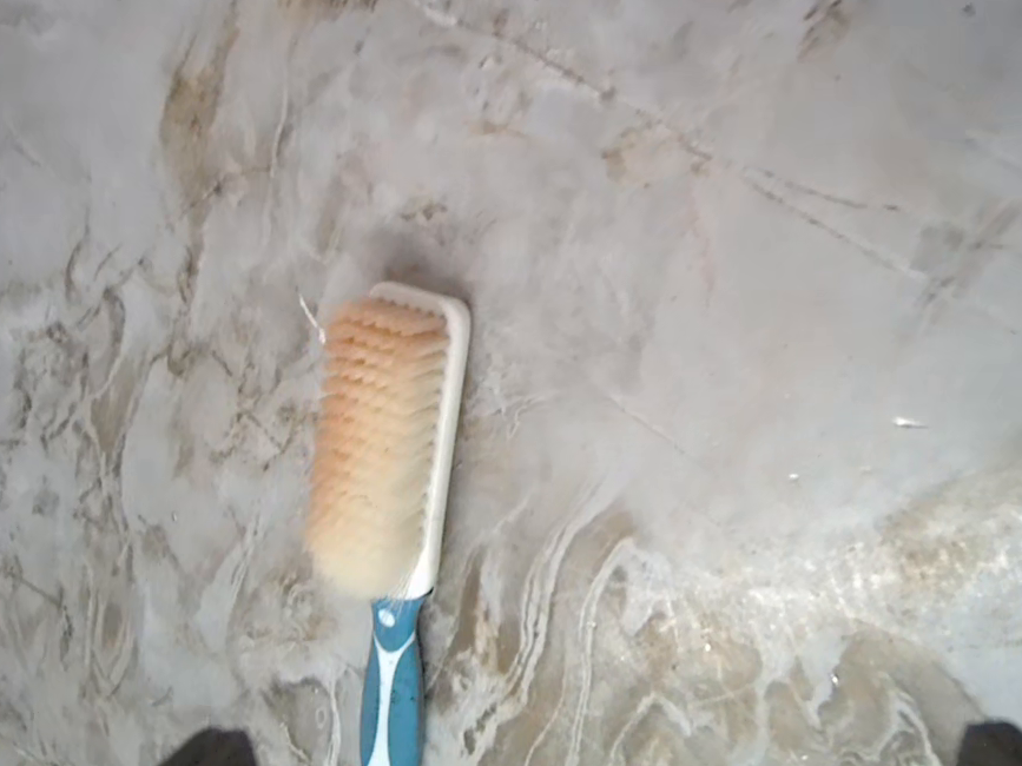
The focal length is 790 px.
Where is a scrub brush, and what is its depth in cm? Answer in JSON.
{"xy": [402, 335], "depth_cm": 22.1}
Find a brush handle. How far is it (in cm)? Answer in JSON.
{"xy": [394, 659], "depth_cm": 26.9}
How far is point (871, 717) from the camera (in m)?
0.224
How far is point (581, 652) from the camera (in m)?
0.255
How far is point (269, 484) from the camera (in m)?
0.287
